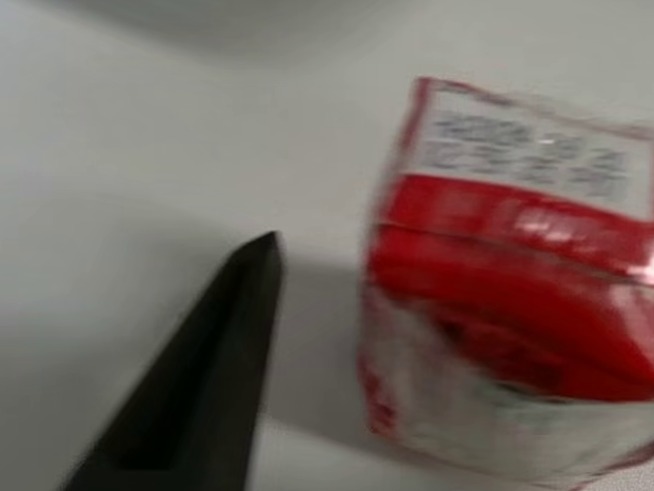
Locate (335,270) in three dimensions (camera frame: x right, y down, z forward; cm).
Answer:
(0.3, 0.6, 16.6)

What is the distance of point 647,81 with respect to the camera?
0.174 metres

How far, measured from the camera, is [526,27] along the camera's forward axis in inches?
7.30

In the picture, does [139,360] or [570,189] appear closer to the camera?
[570,189]

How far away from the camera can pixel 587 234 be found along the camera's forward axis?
2.93 inches

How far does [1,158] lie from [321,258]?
0.088m

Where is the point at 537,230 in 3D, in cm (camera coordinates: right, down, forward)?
(2.4, -0.2, 7.6)

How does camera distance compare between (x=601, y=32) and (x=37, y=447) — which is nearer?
(x=37, y=447)

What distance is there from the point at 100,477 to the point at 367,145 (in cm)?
11.8

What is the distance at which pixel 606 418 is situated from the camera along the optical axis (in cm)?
8.4

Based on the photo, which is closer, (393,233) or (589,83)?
(393,233)

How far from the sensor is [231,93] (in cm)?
18.9

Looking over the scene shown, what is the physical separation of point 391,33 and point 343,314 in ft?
0.267

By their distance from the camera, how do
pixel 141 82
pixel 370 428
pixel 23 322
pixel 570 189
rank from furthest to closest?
pixel 141 82
pixel 23 322
pixel 370 428
pixel 570 189

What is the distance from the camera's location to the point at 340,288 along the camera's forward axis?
0.538 ft

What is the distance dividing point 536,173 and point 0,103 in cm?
16.3

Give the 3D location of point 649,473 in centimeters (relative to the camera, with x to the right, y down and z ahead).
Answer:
(7.0, 5.0, 13.7)

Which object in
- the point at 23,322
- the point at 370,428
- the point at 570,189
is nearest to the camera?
the point at 570,189

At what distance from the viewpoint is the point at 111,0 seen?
0.205 meters

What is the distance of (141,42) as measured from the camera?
0.651 feet

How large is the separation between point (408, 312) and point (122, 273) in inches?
4.21

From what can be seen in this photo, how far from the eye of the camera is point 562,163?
80 mm

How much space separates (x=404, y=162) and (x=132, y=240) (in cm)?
10.7
